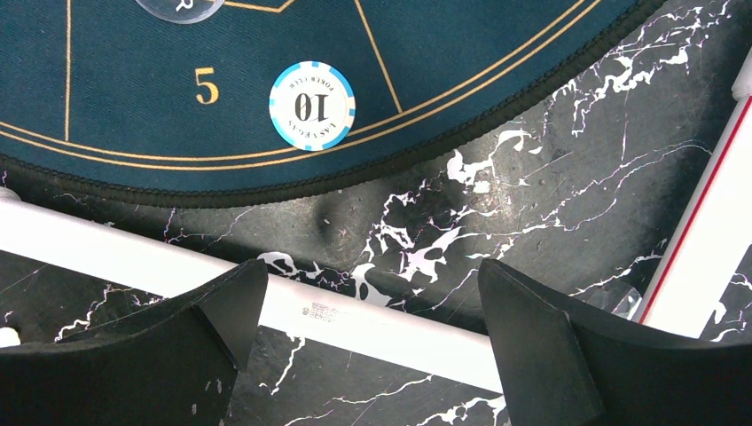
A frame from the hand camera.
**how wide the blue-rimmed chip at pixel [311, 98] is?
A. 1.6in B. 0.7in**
A.

